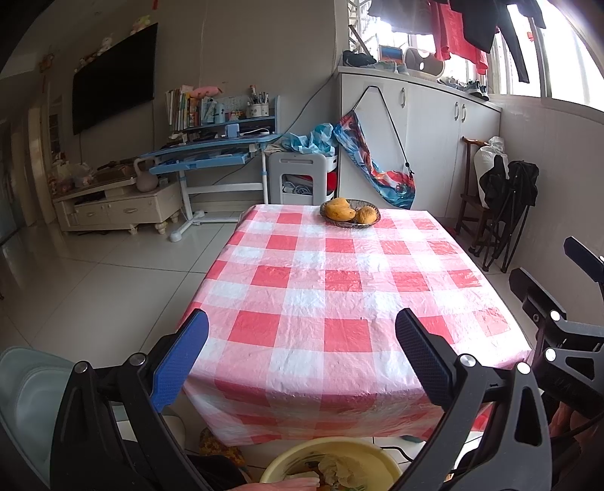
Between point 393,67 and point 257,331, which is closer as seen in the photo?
point 257,331

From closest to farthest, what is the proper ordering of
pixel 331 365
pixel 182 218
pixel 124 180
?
pixel 331 365 → pixel 124 180 → pixel 182 218

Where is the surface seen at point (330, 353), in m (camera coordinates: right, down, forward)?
(0.035, 0.123, 0.244)

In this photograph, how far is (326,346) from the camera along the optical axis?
25.4cm

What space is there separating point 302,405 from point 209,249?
4.013ft

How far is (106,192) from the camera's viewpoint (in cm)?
134.3

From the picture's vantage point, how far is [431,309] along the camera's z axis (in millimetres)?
293

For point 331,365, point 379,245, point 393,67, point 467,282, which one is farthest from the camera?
point 393,67

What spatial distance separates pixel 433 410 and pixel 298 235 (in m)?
0.417

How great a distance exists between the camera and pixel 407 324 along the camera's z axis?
0.095 m

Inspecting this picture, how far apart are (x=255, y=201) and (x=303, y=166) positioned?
53.8 cm

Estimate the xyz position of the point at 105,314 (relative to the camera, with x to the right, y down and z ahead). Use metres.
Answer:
(-0.926, 0.328, 0.784)

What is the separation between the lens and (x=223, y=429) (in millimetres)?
284

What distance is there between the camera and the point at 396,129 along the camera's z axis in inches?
46.52

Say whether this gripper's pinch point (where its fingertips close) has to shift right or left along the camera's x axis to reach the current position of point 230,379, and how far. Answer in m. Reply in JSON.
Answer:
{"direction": "left", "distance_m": 0.074}

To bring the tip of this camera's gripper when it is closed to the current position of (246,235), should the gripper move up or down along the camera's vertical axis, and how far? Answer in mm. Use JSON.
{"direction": "up", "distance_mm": 56}

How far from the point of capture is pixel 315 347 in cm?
25.2

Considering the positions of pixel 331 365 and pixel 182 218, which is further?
pixel 182 218

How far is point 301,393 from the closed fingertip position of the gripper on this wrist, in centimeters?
13.6

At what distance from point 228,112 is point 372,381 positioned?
1653mm

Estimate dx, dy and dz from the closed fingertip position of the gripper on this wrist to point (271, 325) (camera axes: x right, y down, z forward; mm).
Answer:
(-36, 67, 152)

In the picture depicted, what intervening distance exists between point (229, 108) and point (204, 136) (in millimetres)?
265

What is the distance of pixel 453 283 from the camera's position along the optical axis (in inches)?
13.19

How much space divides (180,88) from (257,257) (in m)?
1.443

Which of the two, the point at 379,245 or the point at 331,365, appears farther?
the point at 379,245

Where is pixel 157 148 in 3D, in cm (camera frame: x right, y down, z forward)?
(-114.0, -77.6, 149.7)

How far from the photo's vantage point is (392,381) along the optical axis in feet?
0.667
